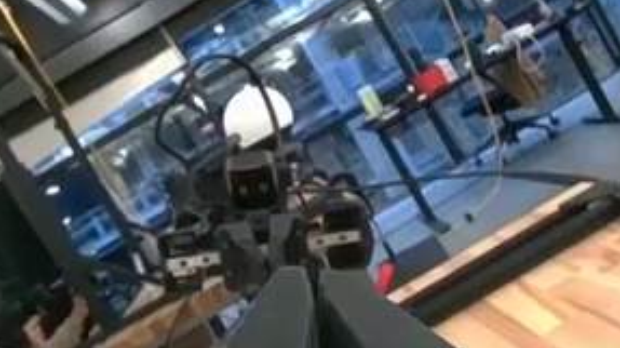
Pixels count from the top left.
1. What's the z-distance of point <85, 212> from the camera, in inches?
approximately 140.5 in
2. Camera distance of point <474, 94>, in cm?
approximately 448.3 cm
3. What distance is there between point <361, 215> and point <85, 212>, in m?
approximately 3.184 m
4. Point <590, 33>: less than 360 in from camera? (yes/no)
yes
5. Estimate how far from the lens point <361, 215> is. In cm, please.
approximately 63.0 cm
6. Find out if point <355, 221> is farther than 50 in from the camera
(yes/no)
no
